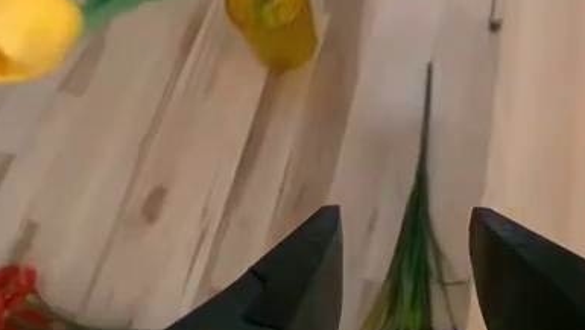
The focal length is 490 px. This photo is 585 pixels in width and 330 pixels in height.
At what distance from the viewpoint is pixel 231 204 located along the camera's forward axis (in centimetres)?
43.9

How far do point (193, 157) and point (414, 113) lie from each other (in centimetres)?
20.4

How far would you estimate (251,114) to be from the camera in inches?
18.39

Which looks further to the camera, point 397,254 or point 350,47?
point 350,47

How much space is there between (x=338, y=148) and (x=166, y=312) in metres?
0.193

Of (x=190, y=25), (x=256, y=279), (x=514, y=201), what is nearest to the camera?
(x=256, y=279)

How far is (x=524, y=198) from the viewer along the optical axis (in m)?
0.238

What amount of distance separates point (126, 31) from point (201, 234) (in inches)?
9.63

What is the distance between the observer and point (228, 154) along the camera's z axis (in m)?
0.458

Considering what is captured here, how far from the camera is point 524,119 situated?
0.253m

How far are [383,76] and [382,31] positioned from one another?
52 mm

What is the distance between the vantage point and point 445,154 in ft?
1.338

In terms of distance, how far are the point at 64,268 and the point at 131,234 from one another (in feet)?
0.202

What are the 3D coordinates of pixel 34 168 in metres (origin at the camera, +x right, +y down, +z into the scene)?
(-0.239, 0.002, 0.501)

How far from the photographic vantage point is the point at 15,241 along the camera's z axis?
0.476 meters

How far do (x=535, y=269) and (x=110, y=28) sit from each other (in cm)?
55.2

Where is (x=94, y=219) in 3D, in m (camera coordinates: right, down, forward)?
(-0.171, 0.047, 0.465)

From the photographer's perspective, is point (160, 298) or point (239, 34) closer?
point (160, 298)

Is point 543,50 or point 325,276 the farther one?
point 543,50

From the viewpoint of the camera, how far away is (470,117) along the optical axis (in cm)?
41.4

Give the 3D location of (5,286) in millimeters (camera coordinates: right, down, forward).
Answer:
(-230, 98, 441)

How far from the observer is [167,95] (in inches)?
19.59

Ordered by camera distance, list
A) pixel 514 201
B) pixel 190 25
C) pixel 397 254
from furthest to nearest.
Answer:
pixel 190 25
pixel 397 254
pixel 514 201
